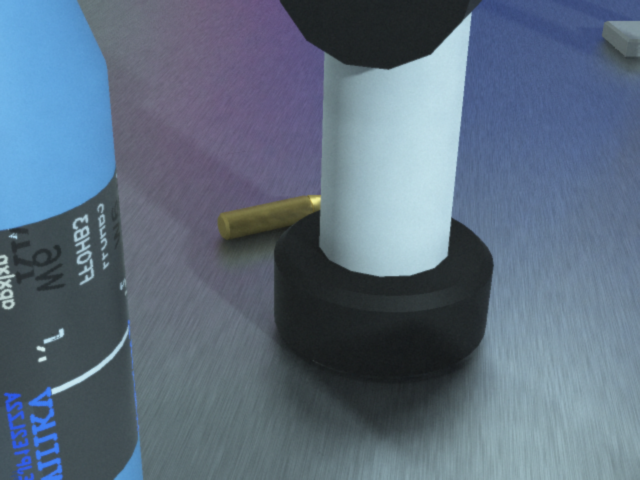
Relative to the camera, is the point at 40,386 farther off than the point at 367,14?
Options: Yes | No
No
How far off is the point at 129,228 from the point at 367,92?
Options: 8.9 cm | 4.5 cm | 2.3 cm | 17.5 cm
17.5 cm
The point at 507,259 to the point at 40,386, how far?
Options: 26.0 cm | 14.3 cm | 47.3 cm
26.0 cm
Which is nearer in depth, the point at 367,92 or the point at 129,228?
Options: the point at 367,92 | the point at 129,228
the point at 367,92
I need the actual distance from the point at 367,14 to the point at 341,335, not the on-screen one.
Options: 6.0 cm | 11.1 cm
11.1 cm
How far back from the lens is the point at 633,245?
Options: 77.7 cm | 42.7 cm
42.7 cm
